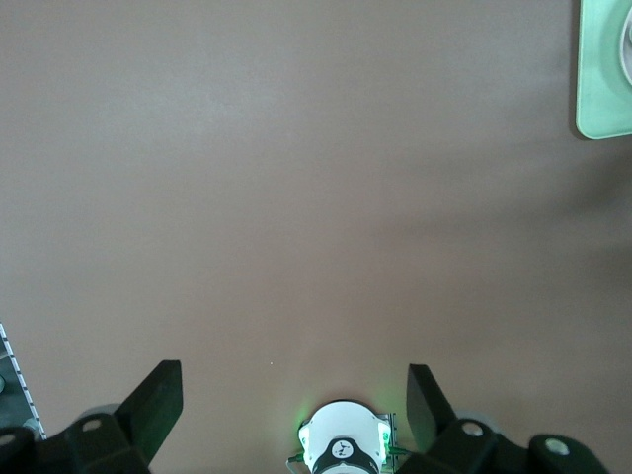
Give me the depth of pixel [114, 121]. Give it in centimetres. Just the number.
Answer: 63.2
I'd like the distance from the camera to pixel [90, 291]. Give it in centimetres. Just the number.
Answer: 72.7
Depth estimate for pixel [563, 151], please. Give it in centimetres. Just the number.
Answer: 61.7
